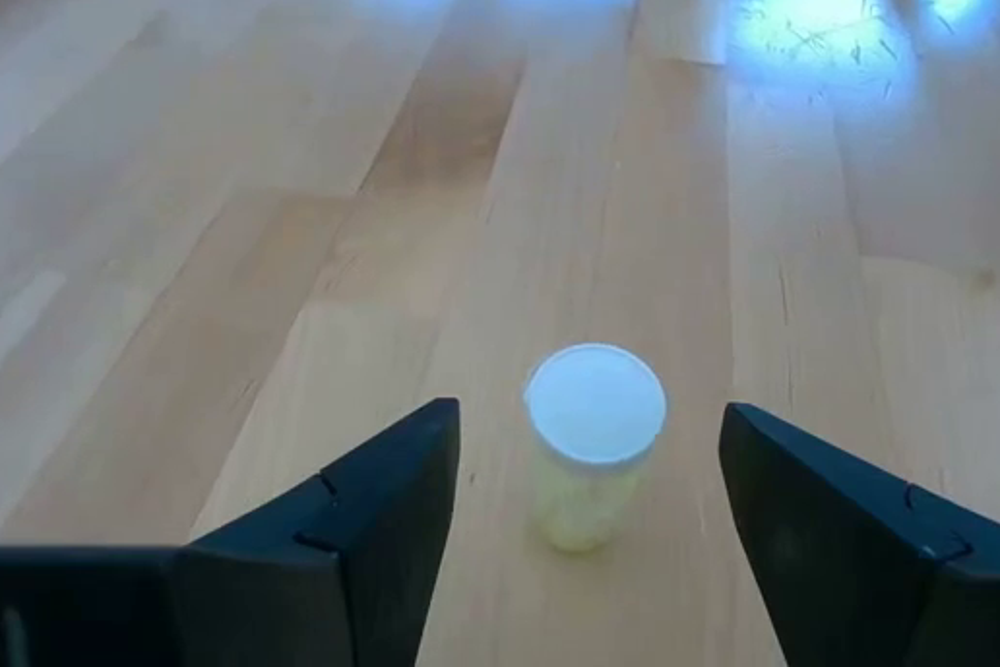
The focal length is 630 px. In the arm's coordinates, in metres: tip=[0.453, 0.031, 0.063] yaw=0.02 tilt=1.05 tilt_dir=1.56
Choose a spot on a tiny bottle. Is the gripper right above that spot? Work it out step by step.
Tiny bottle: pixel (593, 444)
Spot straight below the gripper: (590, 454)
Gap right in the image ≈ 0.001 m
Gap up in the image ≈ 0.001 m
Image right, in the arm's axes = (cos(yaw), sin(yaw)) = (cos(0.02), sin(0.02)) = (1.000, 0.020)
Image up, in the arm's axes = (-sin(yaw), cos(yaw)) = (-0.020, 1.000)
Move = gap right · image right + gap up · image up = 0.001 · (1.000, 0.020) + 0.001 · (-0.020, 1.000) = (0.001, 0.001) m
Target = tip + move = (0.453, 0.031) + (0.001, 0.001) = (0.454, 0.032) m
Distance to move = √(0.001² + 0.001²) = 0.001 m
Lined up (within 0.02 m)? 0.001 < 0.02, so yes
